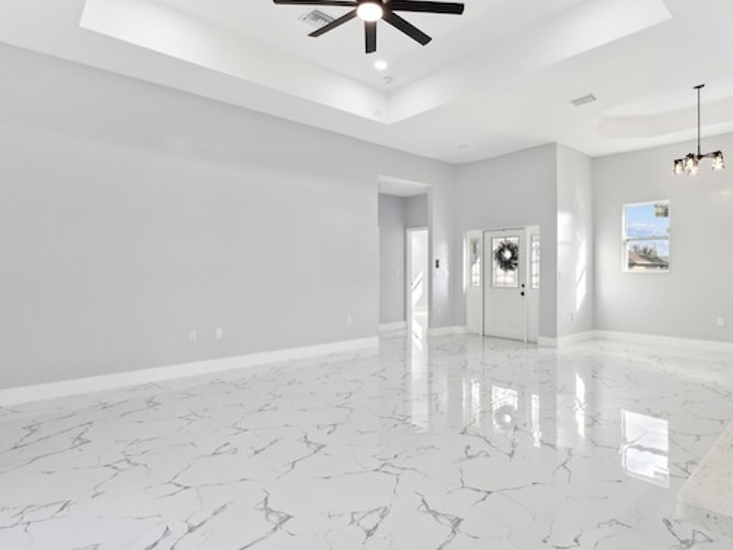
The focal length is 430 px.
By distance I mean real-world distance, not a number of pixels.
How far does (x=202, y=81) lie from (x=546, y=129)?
458 centimetres

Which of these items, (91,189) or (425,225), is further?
(425,225)

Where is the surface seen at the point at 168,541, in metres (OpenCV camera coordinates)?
(-0.92, 1.26, 2.11)

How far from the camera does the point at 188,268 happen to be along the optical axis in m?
5.32

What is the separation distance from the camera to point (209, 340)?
546 centimetres

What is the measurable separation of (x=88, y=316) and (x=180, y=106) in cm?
257

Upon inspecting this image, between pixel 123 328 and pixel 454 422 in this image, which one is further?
pixel 123 328

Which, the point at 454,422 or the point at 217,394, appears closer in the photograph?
the point at 454,422

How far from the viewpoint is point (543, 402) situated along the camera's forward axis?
3.96 m

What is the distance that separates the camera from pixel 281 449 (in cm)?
309

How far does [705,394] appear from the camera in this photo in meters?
4.05

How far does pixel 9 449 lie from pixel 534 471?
142 inches

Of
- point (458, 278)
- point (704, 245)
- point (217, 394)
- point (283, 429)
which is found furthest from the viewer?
point (458, 278)

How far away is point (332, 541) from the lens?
2043 mm

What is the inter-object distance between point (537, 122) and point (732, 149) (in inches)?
121

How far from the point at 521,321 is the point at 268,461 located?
5.62 m

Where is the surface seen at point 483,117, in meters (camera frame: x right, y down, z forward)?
(1.60, -2.13, 5.76)

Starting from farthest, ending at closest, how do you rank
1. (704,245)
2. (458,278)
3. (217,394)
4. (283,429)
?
(458,278) > (704,245) > (217,394) > (283,429)

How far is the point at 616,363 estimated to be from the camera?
18.1 ft

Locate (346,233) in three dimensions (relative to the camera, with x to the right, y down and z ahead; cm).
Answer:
(-30, -65, 675)

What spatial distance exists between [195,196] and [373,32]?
2.92 metres

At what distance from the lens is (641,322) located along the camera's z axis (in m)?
7.03

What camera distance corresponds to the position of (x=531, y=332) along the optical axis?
7.22 m
